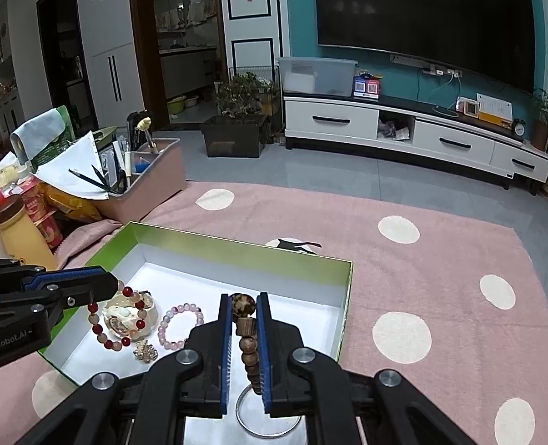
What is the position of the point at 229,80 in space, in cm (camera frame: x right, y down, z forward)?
(-29.2, -101.2, 179.5)

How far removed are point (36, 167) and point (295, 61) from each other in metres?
1.530

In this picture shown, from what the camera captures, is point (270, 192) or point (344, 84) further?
point (344, 84)

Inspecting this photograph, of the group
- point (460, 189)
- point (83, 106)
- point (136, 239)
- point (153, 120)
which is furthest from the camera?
point (83, 106)

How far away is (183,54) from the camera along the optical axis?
9.120 feet

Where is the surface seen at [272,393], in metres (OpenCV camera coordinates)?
(0.001, 0.043, 0.061)

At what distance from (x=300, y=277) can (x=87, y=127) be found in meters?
4.006

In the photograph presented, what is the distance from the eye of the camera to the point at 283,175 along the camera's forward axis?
5.122 feet

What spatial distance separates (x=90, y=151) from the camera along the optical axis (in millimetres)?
450

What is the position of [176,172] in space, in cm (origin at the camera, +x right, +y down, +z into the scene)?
(-18.7, -9.9, 51.2)

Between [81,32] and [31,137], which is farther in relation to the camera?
[81,32]

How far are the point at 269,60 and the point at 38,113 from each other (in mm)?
2944

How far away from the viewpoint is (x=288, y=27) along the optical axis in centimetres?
162.2

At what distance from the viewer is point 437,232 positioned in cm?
41.2

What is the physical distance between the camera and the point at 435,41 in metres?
1.327

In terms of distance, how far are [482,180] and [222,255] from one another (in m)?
1.984

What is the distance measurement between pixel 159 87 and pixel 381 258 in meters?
2.771

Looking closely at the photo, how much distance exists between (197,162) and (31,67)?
2870 mm

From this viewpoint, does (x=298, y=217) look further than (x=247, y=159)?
No

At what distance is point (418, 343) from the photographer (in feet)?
0.843

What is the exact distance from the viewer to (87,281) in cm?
13.8

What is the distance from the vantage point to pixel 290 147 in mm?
1874

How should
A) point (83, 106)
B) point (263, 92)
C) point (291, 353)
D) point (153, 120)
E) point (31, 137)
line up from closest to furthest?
point (291, 353) → point (31, 137) → point (263, 92) → point (153, 120) → point (83, 106)
